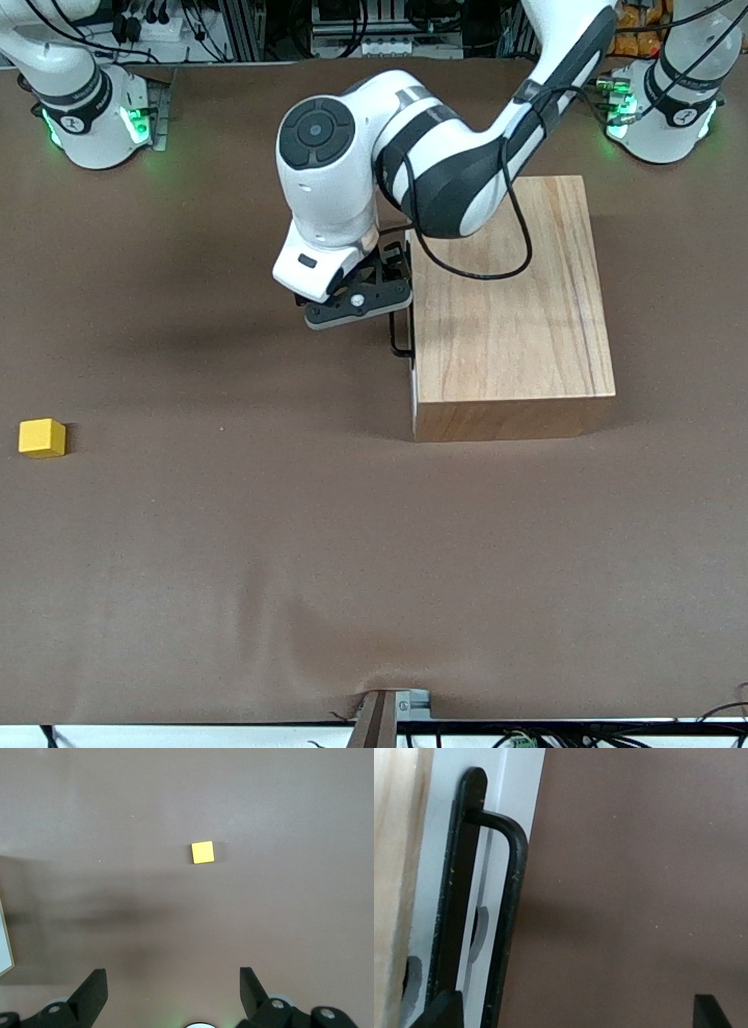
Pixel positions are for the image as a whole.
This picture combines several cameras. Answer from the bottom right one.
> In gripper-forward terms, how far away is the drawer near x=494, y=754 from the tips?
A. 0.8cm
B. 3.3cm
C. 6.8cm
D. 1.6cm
C
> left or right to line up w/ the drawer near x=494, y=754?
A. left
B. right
A
